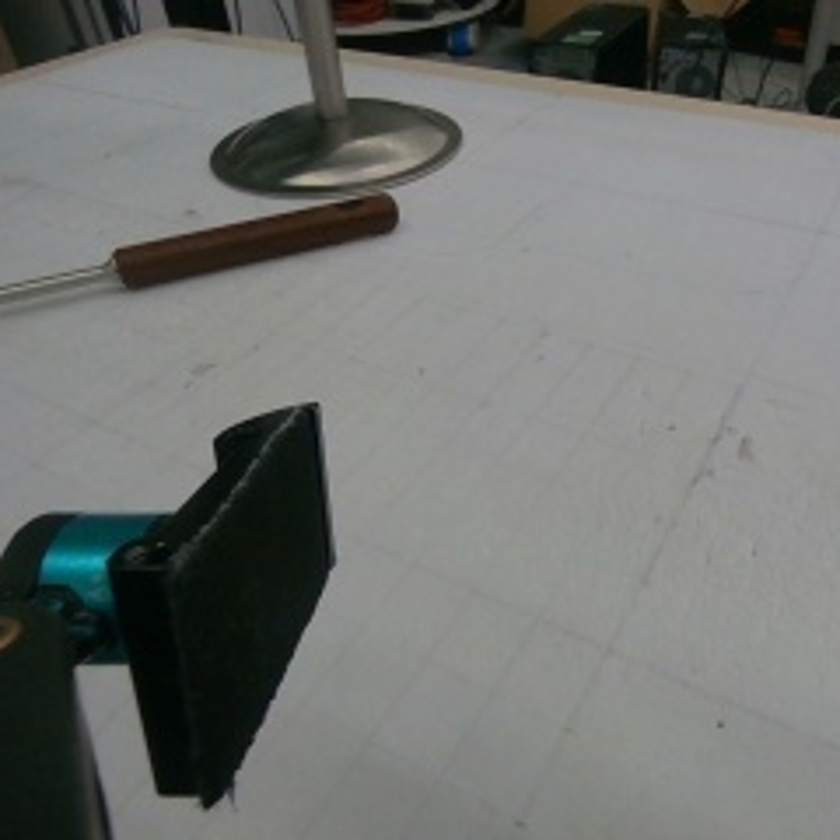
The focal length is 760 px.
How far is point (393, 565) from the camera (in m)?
0.214
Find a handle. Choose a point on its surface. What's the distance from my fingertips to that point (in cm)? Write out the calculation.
Where the fingertips would meet: pixel (584, 463), depth ≈ 11.2 cm
Handle: pixel (176, 257), depth ≈ 33.2 cm
Ahead = object depth - fingertip depth = 33.2 - 11.2 = 22.0 cm
Right of the fingertips ≈ -16.1 cm
Down from the fingertips ≈ -7.7 cm
Straight-line distance = sqrt(ahead^2 + right^2 + down^2) = sqrt(22.0^2 + (-16.1)^2 + (-7.7)^2) = 28.3 cm
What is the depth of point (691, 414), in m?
0.260
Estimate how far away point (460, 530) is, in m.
0.223
